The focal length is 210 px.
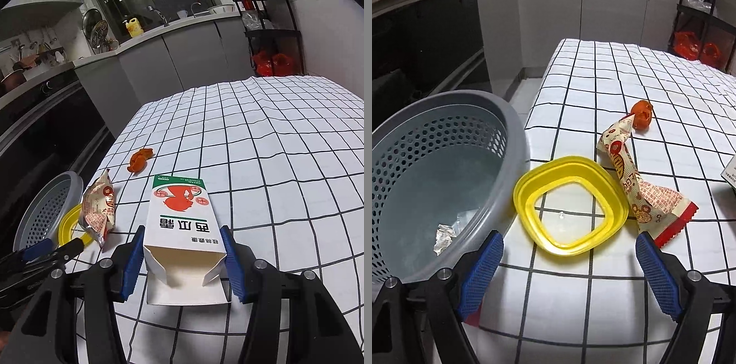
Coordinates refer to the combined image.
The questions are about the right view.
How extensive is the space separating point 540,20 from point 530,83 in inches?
15.72

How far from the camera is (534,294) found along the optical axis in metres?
0.115

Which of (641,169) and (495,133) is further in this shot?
(495,133)

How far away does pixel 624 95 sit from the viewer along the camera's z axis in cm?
25.3

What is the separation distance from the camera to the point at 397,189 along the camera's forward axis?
0.261 m

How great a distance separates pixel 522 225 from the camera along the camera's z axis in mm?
144

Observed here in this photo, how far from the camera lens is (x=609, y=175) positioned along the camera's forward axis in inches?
6.11

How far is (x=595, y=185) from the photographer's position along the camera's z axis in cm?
16.0

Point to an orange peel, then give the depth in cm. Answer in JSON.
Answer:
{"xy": [642, 114], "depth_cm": 19.6}

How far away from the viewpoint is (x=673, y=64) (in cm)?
36.0

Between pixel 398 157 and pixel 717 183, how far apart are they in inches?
16.67

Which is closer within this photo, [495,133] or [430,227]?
[495,133]

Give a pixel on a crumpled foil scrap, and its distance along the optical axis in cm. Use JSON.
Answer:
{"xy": [443, 238], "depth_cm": 34.8}

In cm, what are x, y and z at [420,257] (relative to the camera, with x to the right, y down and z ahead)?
(-24.7, 13.6, 29.7)

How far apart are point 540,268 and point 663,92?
30.4 centimetres

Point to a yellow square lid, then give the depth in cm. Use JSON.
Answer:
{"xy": [570, 203], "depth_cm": 15.5}

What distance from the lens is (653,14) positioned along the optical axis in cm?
73.2

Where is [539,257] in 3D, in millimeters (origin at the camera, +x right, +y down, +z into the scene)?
(-11, 50, 130)

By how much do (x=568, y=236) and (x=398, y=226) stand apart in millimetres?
286

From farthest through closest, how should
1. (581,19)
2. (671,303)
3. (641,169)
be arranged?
(581,19) → (641,169) → (671,303)
